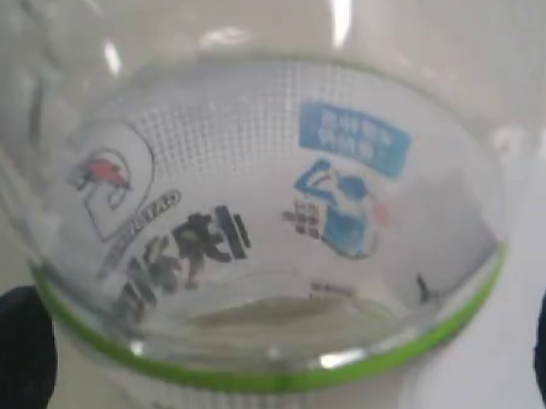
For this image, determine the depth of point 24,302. 0.111 metres
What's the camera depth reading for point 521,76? 0.347 metres
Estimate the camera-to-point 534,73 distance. 0.350 metres
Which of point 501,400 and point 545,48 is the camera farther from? Point 545,48
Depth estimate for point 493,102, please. 0.329 metres
